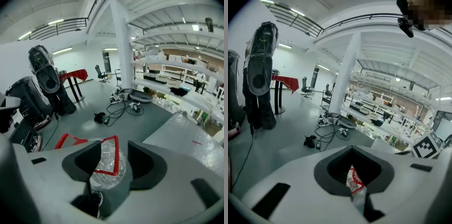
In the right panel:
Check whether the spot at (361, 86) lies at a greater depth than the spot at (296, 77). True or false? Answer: False.
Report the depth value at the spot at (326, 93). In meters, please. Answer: 4.78 meters.
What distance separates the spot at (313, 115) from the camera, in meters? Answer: 1.60 meters.
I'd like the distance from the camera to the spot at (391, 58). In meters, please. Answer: 1.65 meters.
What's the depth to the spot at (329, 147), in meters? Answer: 0.85 meters.
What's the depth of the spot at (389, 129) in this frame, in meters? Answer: 1.11 meters.
